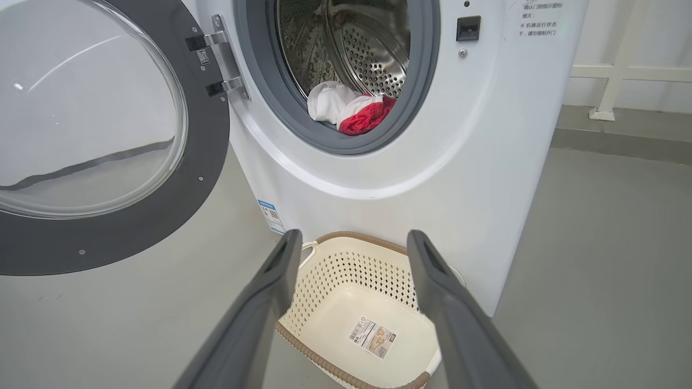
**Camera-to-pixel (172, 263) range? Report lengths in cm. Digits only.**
79.4

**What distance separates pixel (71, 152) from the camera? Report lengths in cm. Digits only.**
37.7

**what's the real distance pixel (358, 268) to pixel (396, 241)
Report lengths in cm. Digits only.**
12.8

